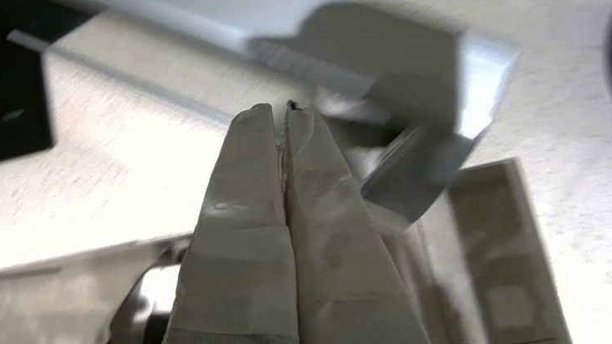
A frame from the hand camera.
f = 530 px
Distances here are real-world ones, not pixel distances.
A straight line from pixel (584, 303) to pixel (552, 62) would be 18.3 cm long.
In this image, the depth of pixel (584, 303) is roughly 43.0 cm.
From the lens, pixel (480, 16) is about 44.9 cm away.
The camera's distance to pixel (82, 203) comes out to 46.6 cm.
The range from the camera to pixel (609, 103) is 43.7 cm.
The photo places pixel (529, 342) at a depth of 43.4 cm.
